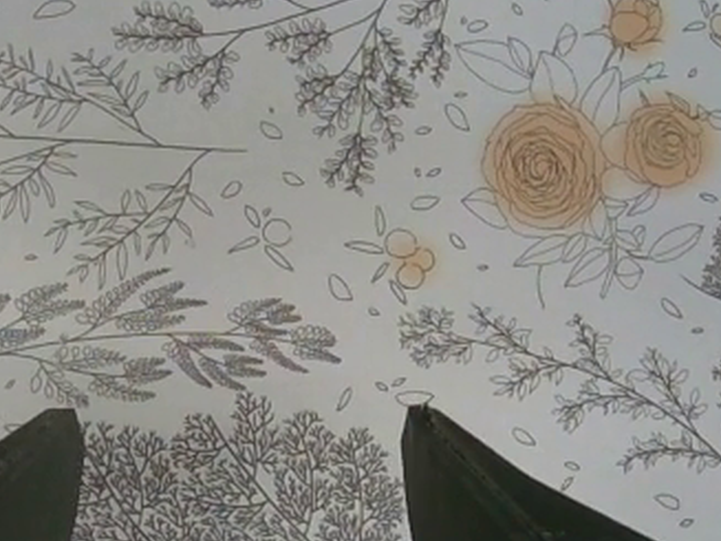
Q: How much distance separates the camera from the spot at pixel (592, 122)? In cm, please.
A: 27.8 centimeters
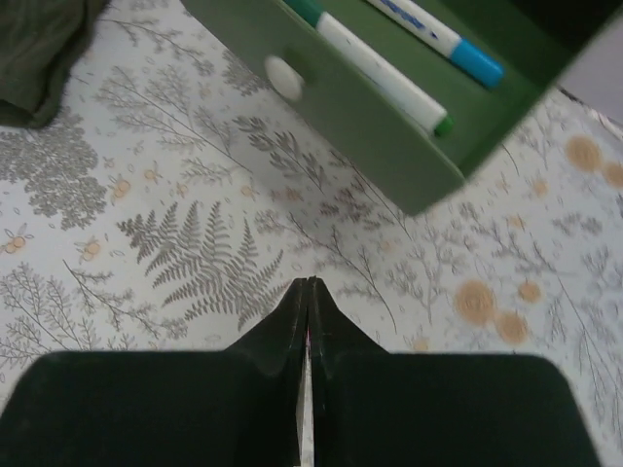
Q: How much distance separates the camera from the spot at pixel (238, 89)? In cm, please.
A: 37.0 centimeters
